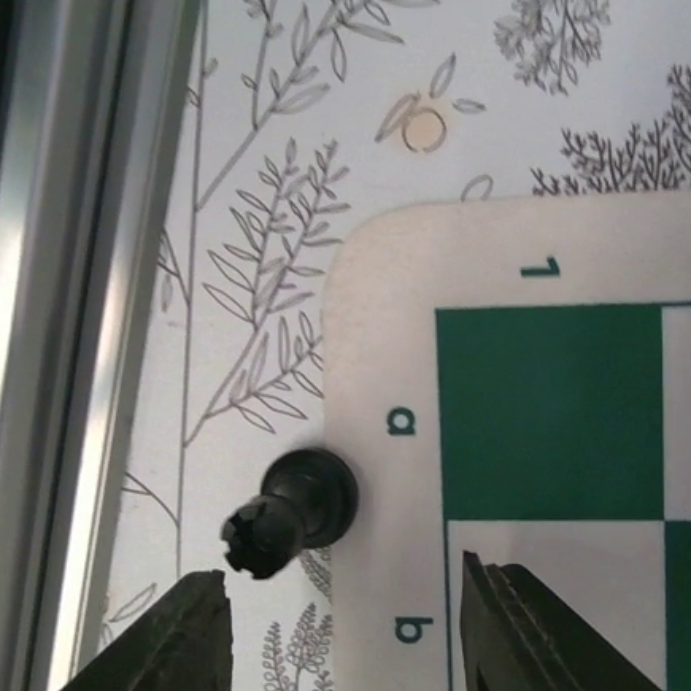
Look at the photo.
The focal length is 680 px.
Gripper pointing at the board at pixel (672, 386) with under 3 cm of offset from its axis? Answer in JSON. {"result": false}
How far away from the viewer does the board sit in centimetres? Answer in JSON. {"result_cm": 11.5}
